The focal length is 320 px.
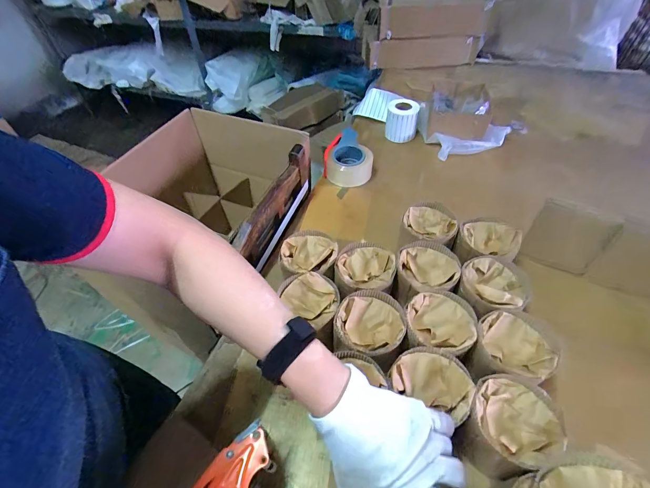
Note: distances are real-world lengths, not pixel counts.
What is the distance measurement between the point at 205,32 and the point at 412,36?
132.9 cm

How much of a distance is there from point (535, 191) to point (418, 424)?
0.757 metres

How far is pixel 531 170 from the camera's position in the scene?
78.3 cm

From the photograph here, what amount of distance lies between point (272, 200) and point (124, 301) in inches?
17.47

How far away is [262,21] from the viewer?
1595 mm

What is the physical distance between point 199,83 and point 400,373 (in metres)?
2.124

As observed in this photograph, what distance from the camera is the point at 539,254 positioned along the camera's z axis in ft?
1.902

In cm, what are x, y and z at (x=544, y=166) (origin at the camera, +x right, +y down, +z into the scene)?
(53.5, -18.8, 77.6)

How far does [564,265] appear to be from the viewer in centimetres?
56.6

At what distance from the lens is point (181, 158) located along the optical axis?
893mm

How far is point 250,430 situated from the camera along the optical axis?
0.362 m

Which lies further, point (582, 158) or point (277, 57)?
point (277, 57)

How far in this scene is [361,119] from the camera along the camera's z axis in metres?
0.944

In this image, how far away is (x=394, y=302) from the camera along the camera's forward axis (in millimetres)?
463

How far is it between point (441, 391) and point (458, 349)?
58mm

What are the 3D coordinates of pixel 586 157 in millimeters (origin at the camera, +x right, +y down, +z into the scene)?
(599, -198, 727)

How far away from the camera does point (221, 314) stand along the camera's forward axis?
29.7cm

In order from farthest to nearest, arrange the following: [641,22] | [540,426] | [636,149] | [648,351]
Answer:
[641,22] > [636,149] > [648,351] > [540,426]

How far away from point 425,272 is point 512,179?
490 mm

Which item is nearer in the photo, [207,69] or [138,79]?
[207,69]

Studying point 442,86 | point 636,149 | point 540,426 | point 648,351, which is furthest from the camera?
point 442,86

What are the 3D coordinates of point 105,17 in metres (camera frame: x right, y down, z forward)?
(-1.351, -1.397, 1.956)

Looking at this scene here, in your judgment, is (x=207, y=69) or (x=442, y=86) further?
(x=207, y=69)
